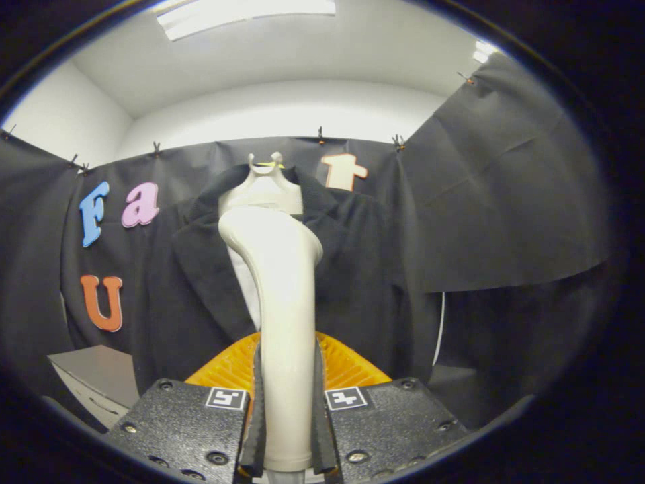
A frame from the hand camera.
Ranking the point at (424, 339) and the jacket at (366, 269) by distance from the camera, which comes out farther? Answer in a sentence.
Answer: Measured from the camera, the farther of the point at (424, 339) and the jacket at (366, 269) is the point at (424, 339).
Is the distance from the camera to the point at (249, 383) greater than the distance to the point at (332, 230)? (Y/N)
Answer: N
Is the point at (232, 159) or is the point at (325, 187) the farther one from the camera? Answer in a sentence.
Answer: Depth comparison of the point at (232, 159) and the point at (325, 187): the farther is the point at (232, 159).
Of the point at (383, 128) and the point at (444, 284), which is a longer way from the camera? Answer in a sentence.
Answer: Of the two, the point at (383, 128) and the point at (444, 284), the farther is the point at (383, 128).
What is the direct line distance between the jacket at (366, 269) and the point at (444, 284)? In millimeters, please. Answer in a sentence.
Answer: The point at (444, 284) lies at a distance from the jacket at (366, 269) of about 532mm.
